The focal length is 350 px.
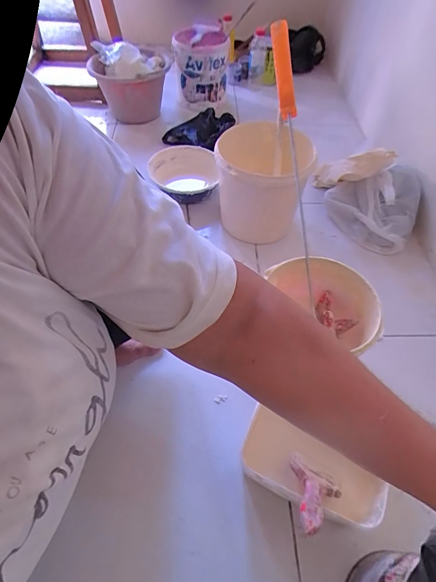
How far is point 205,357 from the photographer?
0.978 feet

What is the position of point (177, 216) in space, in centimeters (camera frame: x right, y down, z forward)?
(-3.0, -5.5, 25.7)

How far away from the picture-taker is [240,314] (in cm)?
27.7

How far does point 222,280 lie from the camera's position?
0.882 ft

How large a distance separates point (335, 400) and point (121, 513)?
405 mm

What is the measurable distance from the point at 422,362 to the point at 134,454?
21.27 inches

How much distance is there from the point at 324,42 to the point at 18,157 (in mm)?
1216

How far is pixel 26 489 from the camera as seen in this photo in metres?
0.214

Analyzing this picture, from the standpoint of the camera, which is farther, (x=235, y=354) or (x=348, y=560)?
(x=348, y=560)

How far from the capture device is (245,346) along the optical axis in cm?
28.2

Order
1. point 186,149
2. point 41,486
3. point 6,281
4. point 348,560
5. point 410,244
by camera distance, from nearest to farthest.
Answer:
point 6,281 → point 41,486 → point 348,560 → point 410,244 → point 186,149

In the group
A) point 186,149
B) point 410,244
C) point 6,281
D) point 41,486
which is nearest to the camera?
point 6,281

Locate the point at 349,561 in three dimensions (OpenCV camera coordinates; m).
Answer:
(0.182, 0.375, 0.486)

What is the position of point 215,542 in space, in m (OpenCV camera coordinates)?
(-0.004, 0.353, 0.493)

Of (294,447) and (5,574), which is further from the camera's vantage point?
(294,447)

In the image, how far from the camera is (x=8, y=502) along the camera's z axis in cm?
20.2

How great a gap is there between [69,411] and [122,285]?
0.094 meters

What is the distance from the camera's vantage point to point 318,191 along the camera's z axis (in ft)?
2.977

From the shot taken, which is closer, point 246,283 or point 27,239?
point 27,239

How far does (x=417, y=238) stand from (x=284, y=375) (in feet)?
2.325

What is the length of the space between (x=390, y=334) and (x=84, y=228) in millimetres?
647

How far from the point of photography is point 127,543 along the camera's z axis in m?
0.483

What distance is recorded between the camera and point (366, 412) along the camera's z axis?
0.257 m
